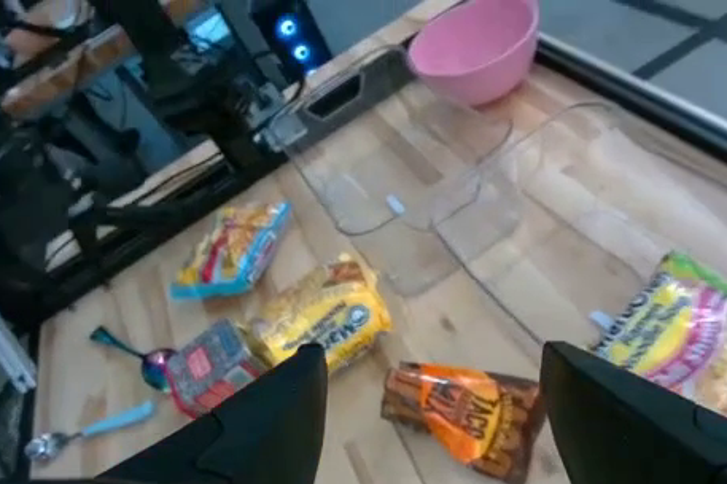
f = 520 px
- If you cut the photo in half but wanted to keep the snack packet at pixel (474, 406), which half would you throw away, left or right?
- Left.
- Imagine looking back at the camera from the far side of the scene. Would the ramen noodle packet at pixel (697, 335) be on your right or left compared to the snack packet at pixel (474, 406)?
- Left.
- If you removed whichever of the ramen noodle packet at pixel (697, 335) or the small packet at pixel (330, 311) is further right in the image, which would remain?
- The small packet.
